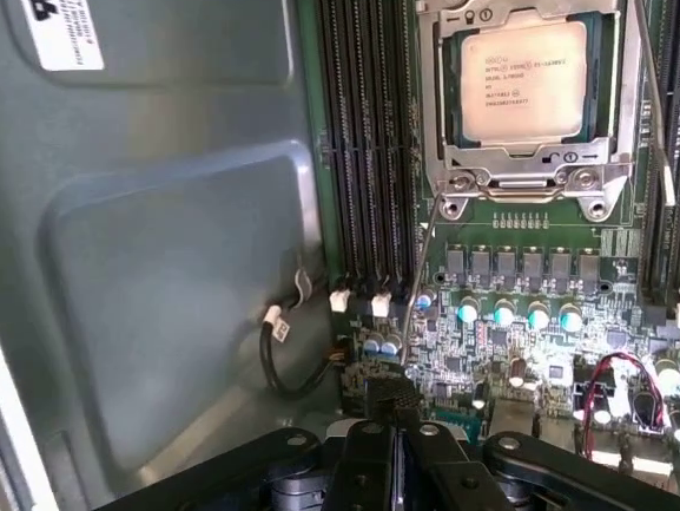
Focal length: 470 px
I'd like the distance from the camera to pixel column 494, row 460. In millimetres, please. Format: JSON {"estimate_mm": 107}
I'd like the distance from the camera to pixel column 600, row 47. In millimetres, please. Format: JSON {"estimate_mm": 152}
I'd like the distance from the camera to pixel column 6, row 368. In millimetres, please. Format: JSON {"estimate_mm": 91}
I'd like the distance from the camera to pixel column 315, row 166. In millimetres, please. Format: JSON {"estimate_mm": 214}
